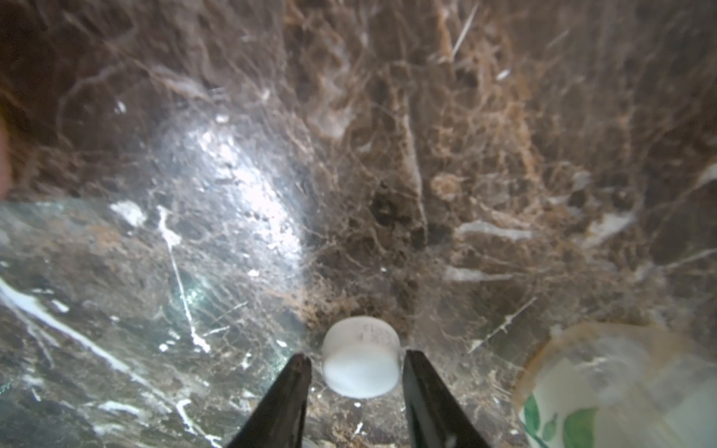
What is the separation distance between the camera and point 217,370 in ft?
0.370

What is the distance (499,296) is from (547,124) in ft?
0.181

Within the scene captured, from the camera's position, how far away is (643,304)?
92mm

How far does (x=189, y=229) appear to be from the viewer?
80 millimetres

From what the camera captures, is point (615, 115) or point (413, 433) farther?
point (413, 433)

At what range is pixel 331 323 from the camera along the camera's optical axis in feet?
0.323

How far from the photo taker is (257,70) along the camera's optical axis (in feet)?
0.199

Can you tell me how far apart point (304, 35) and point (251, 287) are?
7.5 cm

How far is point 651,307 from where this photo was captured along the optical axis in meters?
0.093

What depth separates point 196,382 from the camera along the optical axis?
0.117 metres

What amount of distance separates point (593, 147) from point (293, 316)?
0.107 metres

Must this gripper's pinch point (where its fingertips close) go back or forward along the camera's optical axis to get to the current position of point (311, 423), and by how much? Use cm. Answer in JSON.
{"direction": "forward", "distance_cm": 3.6}

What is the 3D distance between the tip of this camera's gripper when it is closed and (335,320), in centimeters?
1.8

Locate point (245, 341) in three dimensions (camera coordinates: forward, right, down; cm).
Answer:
(10.4, -4.7, 4.6)

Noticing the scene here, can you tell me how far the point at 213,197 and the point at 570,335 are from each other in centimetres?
13.3

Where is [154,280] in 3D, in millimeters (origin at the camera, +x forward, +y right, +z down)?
(90, -73, 19)

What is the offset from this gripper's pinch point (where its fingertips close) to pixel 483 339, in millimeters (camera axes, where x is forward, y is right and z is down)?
(6, 50, -7)

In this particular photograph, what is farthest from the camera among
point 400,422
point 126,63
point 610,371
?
point 400,422

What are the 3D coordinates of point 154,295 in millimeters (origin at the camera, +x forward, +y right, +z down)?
(93, -76, 25)

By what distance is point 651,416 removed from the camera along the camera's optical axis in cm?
7.0

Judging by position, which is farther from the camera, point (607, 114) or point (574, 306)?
point (574, 306)

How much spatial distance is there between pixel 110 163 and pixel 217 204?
0.098 ft

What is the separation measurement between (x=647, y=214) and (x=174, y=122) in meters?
0.138

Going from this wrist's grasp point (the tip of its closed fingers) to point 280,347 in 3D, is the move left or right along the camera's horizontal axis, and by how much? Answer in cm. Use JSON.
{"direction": "left", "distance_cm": 3.3}

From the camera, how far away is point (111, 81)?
0.204ft

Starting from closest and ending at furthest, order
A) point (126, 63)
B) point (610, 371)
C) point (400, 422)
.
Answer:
1. point (126, 63)
2. point (610, 371)
3. point (400, 422)

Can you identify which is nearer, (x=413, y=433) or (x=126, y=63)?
(x=126, y=63)
